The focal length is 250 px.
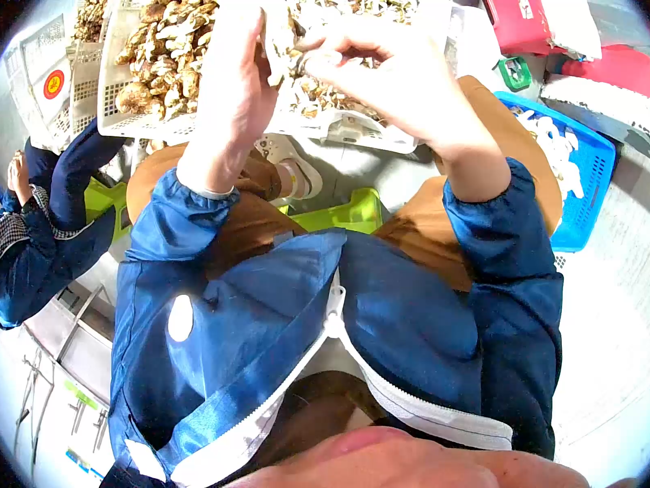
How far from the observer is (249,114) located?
18.5 cm

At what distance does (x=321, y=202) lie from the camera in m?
0.842

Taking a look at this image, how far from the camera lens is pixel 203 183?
213 millimetres

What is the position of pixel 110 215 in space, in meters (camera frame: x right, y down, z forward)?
(-0.909, -0.122, 0.756)

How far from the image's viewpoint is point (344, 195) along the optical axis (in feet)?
2.634

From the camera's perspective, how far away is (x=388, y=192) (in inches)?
31.22

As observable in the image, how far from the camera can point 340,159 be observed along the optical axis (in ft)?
2.417

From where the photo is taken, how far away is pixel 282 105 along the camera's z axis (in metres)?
0.412

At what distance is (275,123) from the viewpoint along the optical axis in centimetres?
41.6

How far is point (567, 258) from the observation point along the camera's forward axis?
0.601 metres
